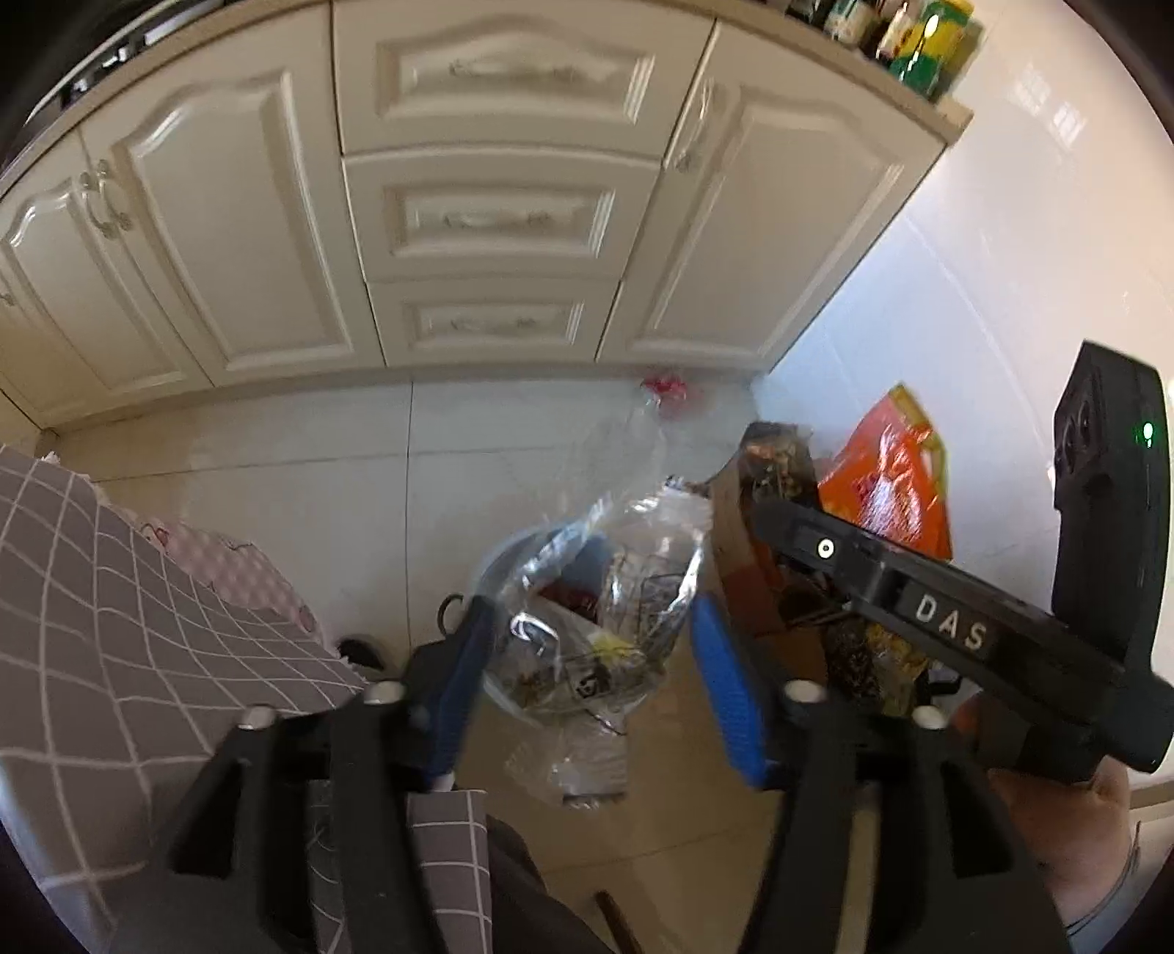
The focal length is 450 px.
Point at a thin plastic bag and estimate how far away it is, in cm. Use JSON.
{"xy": [593, 601], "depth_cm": 11.0}
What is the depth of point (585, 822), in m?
0.61
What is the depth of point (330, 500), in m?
0.74
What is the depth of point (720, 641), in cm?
9.4
